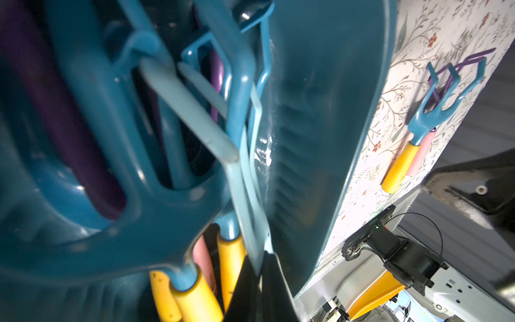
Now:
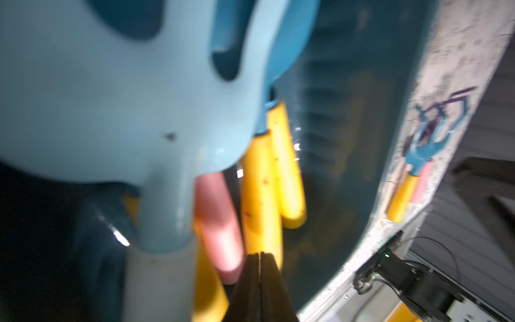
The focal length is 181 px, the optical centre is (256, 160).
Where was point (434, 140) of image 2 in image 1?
[442, 107]
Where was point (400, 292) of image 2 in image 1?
[386, 260]
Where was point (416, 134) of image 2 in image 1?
[423, 99]
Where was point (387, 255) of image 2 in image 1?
[377, 227]
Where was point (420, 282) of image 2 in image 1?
[407, 251]
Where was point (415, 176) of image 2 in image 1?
[415, 146]
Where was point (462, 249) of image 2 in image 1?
[449, 226]
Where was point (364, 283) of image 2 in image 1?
[352, 252]
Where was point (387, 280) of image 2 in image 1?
[374, 249]
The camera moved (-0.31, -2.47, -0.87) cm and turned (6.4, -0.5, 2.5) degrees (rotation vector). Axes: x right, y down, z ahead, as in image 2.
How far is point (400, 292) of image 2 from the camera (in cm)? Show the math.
Same point in image 1: (386, 260)
Lens distortion: small, but non-square pixels can throw off triangulation
Depth ~ 41.9 cm
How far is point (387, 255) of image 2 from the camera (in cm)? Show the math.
Same point in image 1: (377, 227)
Lens distortion: small, but non-square pixels can throw off triangulation
Depth ~ 45.7 cm
